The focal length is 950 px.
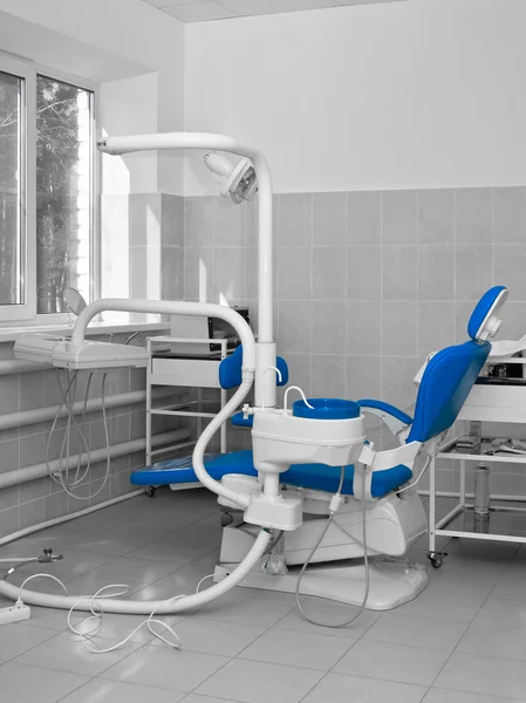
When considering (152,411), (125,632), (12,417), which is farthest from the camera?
(152,411)

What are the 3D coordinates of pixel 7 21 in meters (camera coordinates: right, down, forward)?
(-1.18, -1.53, 4.39)

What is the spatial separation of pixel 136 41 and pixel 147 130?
495 mm

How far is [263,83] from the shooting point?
5449 mm

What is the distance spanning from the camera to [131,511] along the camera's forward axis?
4914 millimetres

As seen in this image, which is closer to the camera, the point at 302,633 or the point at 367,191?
the point at 302,633

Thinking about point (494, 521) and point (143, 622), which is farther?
point (494, 521)

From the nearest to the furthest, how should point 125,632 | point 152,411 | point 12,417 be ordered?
point 125,632 → point 12,417 → point 152,411

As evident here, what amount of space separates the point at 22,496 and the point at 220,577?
1.27m

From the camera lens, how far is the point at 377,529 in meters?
3.47

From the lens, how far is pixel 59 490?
4.69 metres

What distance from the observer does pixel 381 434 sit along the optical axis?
5.30m

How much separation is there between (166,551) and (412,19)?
3.09 m

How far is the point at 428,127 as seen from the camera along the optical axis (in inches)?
201

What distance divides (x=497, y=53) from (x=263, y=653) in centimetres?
344

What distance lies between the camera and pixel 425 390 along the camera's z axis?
10.8ft

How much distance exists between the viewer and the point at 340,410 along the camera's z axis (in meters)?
3.07

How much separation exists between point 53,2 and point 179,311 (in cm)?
210

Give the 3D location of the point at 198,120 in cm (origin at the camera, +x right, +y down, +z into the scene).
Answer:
(-38, -138, 564)

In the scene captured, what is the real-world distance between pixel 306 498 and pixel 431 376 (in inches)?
28.4

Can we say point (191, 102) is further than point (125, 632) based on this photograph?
Yes

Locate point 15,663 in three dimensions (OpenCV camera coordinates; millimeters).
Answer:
(-746, 942, 2855)

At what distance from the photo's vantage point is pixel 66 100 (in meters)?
5.29
